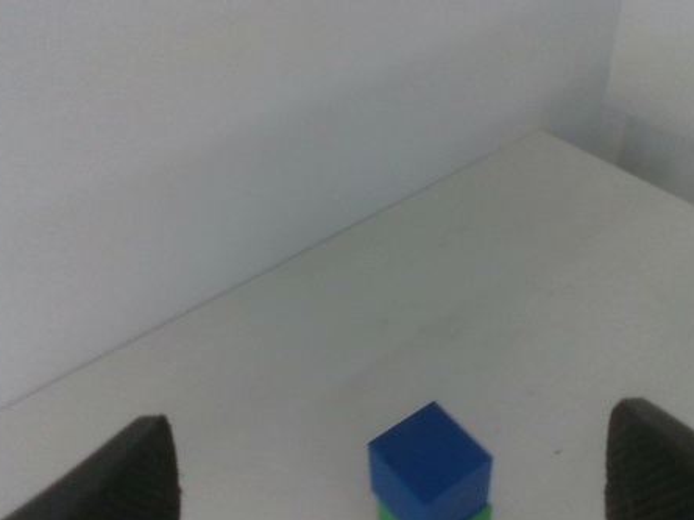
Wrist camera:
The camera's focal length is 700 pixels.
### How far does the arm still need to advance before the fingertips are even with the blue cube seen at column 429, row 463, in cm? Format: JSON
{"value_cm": 22.0}

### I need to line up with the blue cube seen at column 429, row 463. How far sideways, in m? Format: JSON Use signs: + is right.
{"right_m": 0.025}

